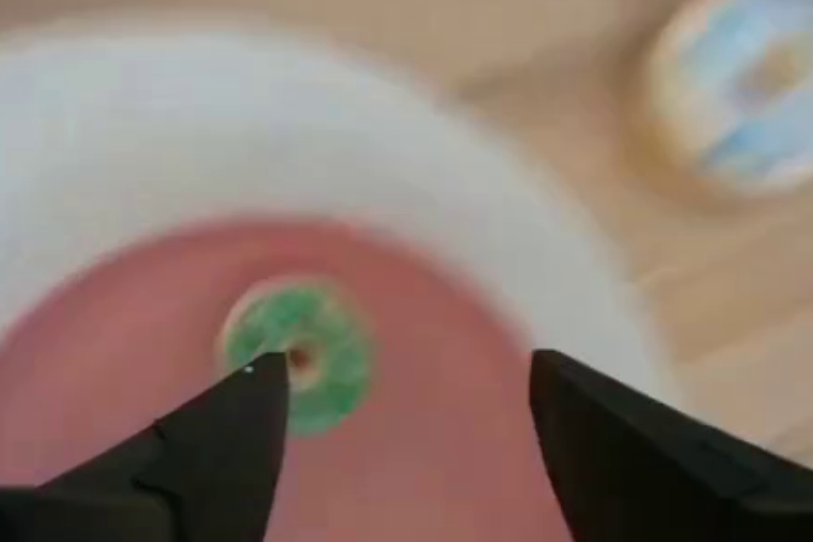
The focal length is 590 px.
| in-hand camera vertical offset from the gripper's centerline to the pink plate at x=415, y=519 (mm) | down 91 |
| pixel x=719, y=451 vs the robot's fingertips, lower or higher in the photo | lower |
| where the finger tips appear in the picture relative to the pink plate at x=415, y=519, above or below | above |
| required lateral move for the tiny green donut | left |
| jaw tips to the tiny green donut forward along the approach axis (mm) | 74 |
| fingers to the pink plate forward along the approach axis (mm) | 66 |
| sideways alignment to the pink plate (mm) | right 9 |
